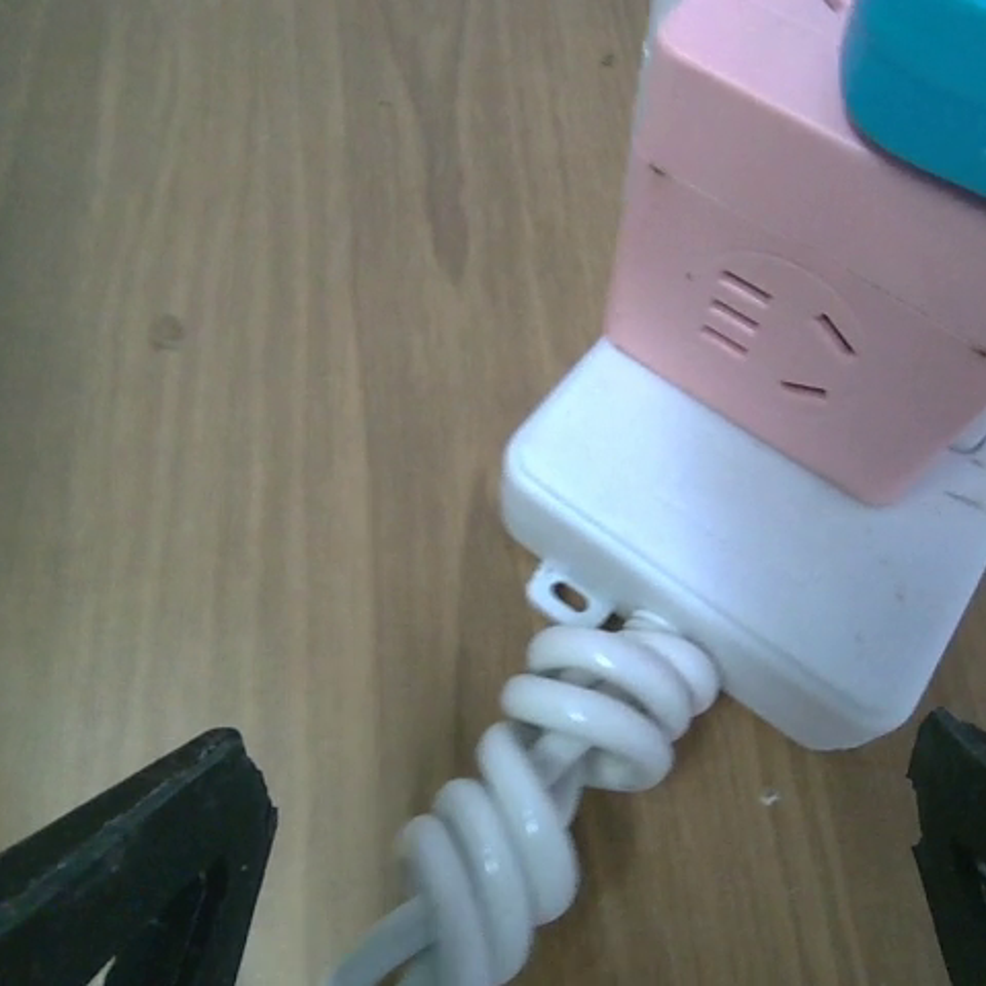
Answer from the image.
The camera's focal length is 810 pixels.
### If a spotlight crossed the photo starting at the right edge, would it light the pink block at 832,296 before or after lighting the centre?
Before

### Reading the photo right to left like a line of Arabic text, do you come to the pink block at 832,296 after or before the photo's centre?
Before

